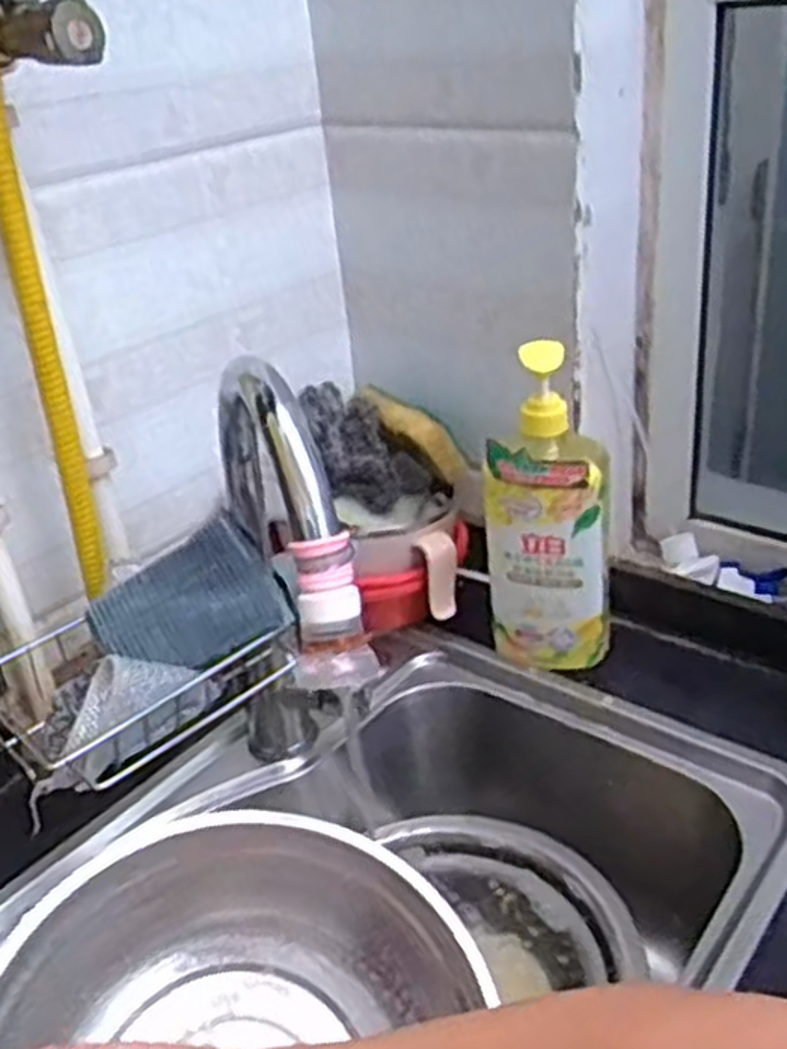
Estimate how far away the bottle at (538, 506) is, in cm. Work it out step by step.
Endpoints: (548, 339), (548, 672)
Physical size ≈ 25.9 cm
Size in the image = 672 − 339 = 333 px
Focal length ≈ 980 px
Depth = focal length × physical size / size in the image = 980 × 25.9 / 333 = 76.2 cm
